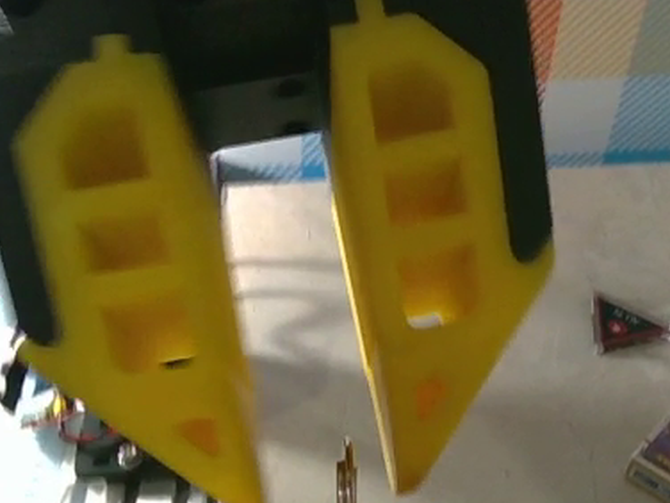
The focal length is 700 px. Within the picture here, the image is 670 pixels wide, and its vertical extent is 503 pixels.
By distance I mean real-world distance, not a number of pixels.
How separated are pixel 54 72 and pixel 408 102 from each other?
0.046m

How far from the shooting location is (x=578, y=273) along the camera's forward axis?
0.590m

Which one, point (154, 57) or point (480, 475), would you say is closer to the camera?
point (154, 57)

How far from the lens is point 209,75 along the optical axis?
12.0 centimetres

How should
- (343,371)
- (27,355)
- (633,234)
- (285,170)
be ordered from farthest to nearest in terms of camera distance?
(285,170) > (633,234) > (343,371) > (27,355)

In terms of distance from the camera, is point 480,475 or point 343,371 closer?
point 480,475

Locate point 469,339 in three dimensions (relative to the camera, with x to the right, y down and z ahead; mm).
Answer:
(18, 12, 94)

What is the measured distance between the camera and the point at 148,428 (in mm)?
90

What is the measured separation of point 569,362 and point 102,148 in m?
0.465

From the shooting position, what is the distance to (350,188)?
3.66 inches

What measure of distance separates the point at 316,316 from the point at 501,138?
1.500 feet

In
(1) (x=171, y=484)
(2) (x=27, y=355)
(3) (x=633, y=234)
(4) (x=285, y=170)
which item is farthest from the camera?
(4) (x=285, y=170)

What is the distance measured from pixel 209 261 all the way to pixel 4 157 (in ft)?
0.092

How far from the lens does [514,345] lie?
0.517 m

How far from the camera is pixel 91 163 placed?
0.302 feet

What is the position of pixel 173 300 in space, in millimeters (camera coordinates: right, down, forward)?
(-21, 6, 90)

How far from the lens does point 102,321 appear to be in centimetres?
8.9

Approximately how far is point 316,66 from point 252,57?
11 mm

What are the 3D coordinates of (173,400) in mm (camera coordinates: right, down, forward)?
(-21, 19, 90)

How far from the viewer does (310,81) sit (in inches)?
5.01

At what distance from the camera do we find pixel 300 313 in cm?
54.5

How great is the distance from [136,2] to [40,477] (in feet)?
1.297

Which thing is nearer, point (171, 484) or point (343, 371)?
point (171, 484)
